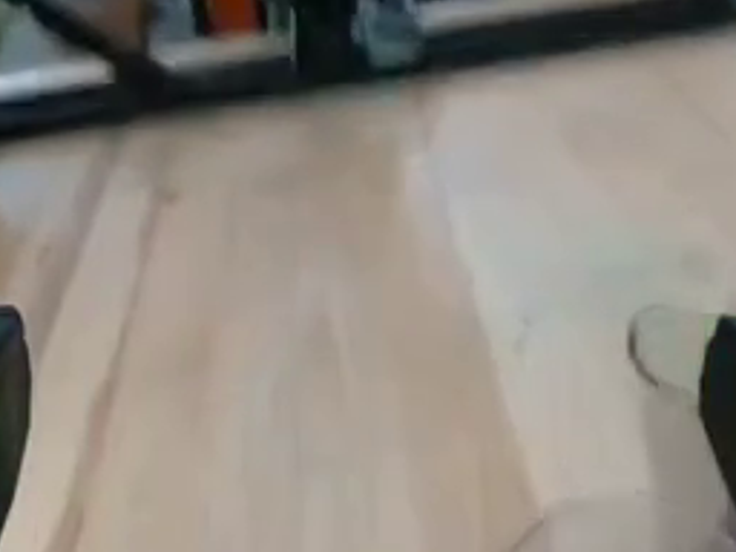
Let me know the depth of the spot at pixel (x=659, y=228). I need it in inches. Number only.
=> 21
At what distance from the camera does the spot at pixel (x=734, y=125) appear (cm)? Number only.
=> 62
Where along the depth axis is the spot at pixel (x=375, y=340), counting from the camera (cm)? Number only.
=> 48
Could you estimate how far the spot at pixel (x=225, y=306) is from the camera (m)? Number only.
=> 0.52
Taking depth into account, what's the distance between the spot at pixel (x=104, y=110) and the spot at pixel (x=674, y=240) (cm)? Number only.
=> 47
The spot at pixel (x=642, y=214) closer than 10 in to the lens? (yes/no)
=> no
